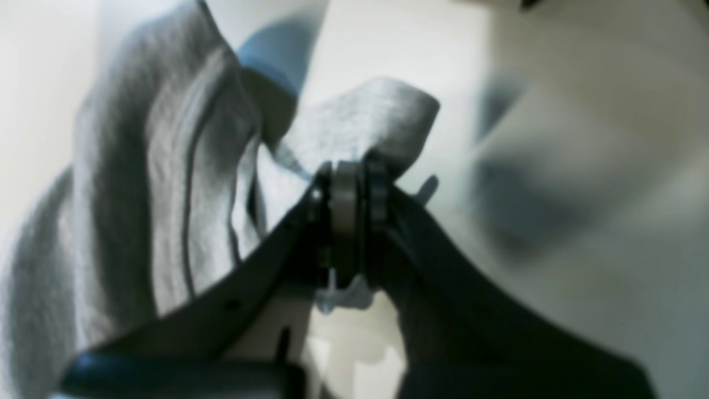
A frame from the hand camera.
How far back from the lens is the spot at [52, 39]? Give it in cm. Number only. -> 25.4
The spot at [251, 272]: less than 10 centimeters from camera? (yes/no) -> yes
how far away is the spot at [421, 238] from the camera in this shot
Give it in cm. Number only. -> 7.8
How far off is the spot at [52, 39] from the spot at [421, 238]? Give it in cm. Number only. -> 35.9
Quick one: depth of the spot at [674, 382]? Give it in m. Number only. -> 0.116
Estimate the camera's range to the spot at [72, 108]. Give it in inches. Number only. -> 9.2
